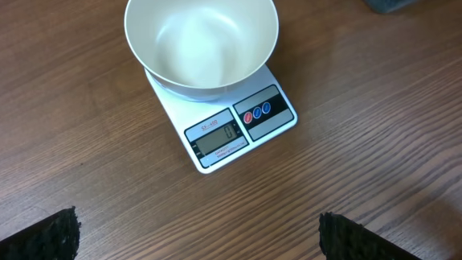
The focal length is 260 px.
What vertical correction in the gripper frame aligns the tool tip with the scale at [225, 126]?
down: 6.8 cm
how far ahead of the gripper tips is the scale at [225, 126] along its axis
23.3 cm
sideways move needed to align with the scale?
right: 2.5 cm
